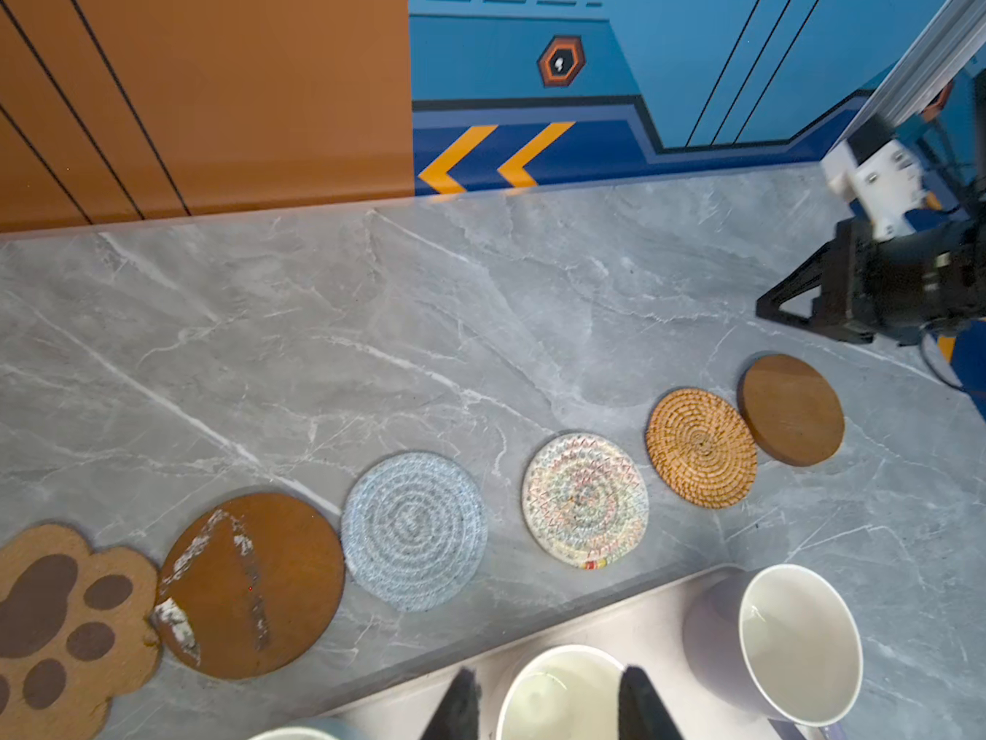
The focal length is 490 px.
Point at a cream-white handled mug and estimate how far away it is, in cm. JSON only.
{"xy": [775, 655], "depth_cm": 37.3}
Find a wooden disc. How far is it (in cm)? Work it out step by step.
Location: (250, 591)
Endpoints: (189, 526), (309, 646)
Size in the image = √((309 − 189)² + (646 − 526)²) = 170 px
Real size ≈ 11.0 cm
Distance = focal length × real size ÷ size in the image = 490 × 11.0 ÷ 170 = 31.7 cm
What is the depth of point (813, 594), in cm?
33.5
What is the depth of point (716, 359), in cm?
49.2
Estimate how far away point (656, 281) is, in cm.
51.4
